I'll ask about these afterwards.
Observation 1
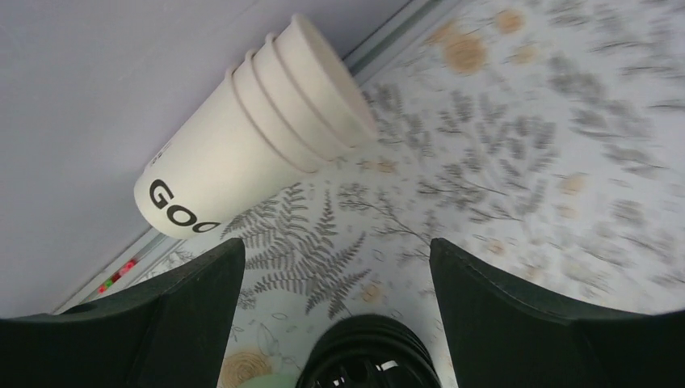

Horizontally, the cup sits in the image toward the left.
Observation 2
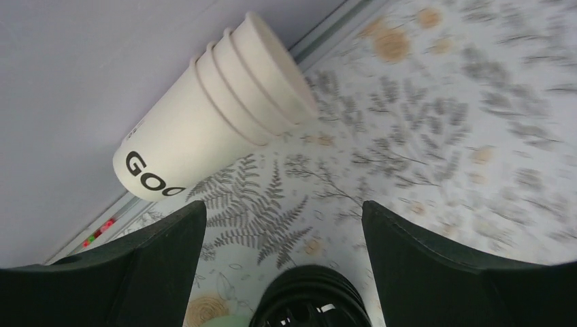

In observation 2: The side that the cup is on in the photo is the left.
